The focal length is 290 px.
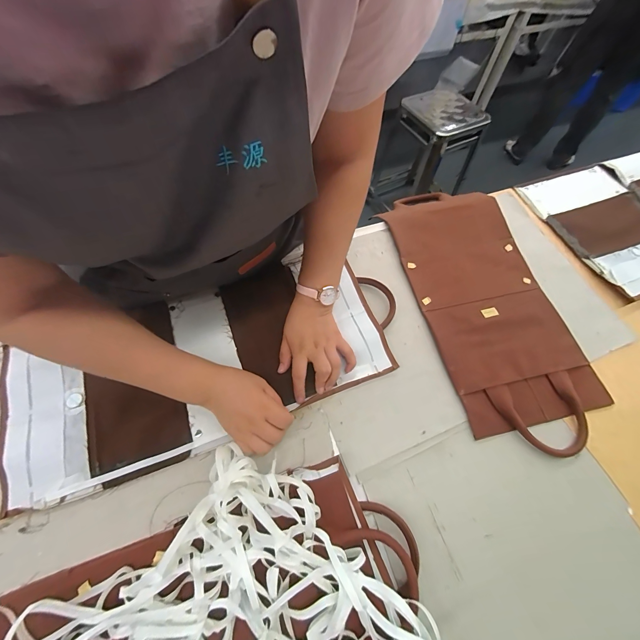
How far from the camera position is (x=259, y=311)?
48.0 centimetres

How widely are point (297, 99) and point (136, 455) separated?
1.418 feet

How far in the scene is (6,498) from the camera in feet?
1.152

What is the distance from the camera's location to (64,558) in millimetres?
331

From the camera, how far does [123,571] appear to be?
0.320 metres

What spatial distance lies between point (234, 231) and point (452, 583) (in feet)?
1.518

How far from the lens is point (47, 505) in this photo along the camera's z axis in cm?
35.2

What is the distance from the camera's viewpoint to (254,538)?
1.044ft

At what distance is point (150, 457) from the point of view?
0.379 meters

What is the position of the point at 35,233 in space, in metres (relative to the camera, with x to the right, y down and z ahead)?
(-0.183, -0.056, 0.188)

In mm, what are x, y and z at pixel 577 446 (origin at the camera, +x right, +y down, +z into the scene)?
(361, 178, 410)

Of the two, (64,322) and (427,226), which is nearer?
(64,322)

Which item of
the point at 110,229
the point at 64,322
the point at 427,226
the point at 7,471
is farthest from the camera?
the point at 427,226

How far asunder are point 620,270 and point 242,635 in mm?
805

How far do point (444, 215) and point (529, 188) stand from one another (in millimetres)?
239

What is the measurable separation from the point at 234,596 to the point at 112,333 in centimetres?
30.0

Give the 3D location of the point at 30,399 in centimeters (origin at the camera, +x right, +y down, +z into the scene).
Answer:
(-39.0, 10.7, 39.3)

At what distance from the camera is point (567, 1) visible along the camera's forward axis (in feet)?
4.616

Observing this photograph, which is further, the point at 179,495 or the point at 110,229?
the point at 179,495

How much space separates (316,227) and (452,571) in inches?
17.88

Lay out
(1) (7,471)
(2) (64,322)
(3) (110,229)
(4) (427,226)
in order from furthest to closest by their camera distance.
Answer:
1. (4) (427,226)
2. (1) (7,471)
3. (2) (64,322)
4. (3) (110,229)

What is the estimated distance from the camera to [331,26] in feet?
0.596

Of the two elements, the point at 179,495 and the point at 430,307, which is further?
the point at 430,307
